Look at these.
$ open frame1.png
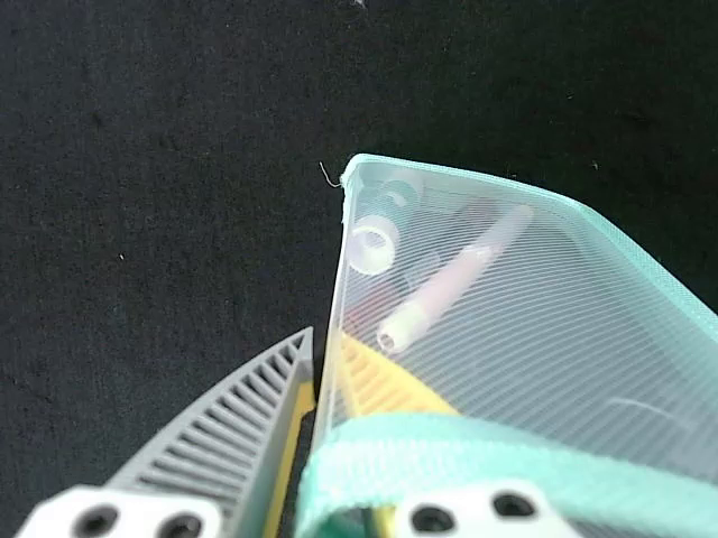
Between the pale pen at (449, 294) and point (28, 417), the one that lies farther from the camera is point (28, 417).
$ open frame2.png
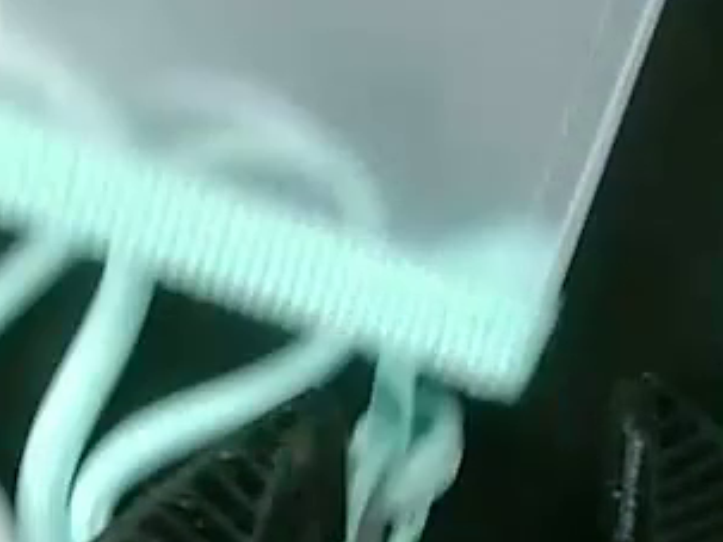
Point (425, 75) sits 14.1 cm from the camera.
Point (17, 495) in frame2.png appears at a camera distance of 14.6 cm.
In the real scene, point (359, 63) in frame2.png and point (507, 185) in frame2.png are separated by 2.5 cm, point to point.
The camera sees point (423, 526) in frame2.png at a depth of 14.8 cm.
